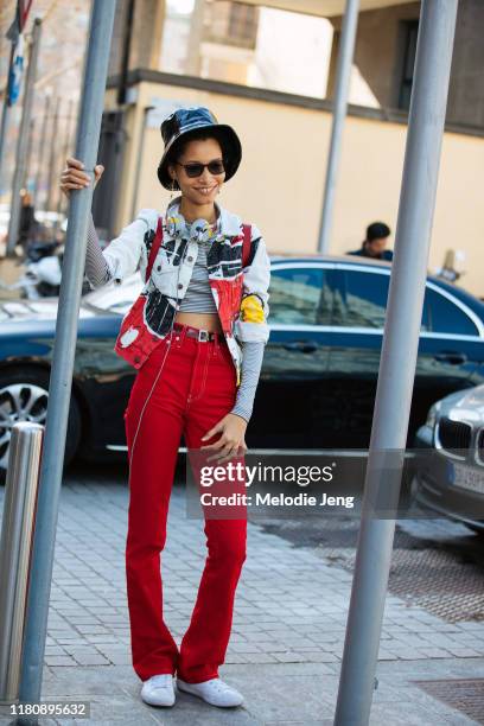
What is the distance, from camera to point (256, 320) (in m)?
4.81

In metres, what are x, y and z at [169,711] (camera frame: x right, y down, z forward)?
(-0.24, 1.17, 4.73)

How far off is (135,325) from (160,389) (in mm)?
241

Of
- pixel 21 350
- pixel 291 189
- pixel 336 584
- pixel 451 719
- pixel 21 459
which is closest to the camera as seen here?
pixel 21 459

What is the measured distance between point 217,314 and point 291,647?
171 centimetres

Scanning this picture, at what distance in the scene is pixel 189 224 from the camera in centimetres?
479

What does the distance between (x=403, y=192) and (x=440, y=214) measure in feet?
57.2

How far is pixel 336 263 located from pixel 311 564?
8.95 ft

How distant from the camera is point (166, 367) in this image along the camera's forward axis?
4.73 meters

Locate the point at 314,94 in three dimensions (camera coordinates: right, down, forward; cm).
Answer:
(111, -409, 2150)

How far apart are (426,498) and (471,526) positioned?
428mm

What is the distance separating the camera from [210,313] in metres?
4.78

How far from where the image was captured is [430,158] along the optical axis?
430 cm

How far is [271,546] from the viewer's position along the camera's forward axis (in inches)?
312

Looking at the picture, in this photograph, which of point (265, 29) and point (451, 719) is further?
point (265, 29)

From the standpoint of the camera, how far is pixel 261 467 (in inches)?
195

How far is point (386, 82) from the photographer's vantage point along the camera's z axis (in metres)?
22.4

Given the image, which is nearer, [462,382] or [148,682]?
[148,682]

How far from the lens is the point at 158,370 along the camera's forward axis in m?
4.73

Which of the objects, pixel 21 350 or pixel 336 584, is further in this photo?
pixel 21 350

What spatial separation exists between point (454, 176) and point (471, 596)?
15004 millimetres

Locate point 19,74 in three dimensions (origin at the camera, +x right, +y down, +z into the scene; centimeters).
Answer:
(-273, -354, 1731)

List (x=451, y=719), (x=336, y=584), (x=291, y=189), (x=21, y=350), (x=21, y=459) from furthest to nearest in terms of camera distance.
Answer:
(x=291, y=189) > (x=21, y=350) > (x=336, y=584) > (x=451, y=719) > (x=21, y=459)
